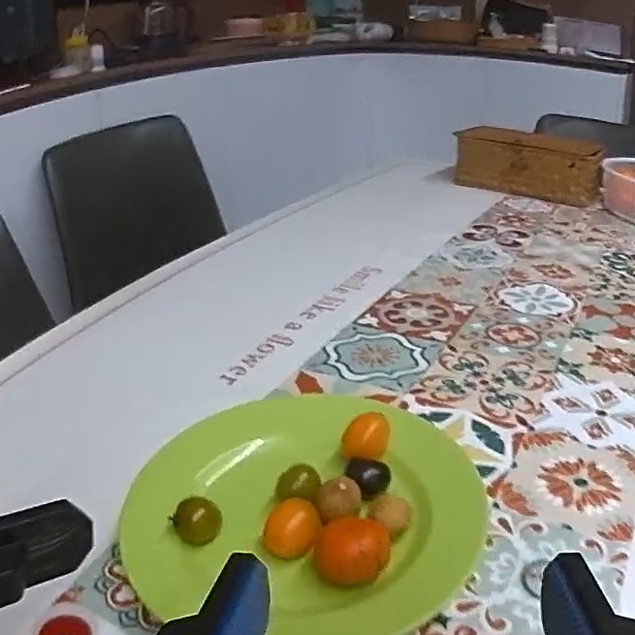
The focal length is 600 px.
will need to grip the orange tomato near (x=350, y=547), how wide is it
Round it.
Answer: approximately 4 cm
Please compare the woven box near (x=544, y=166) and the orange tomato near (x=350, y=547) and say which is nearer to the camera.
Answer: the orange tomato
At what distance from the camera does the green plate appear? Round it.
Answer: approximately 39 cm
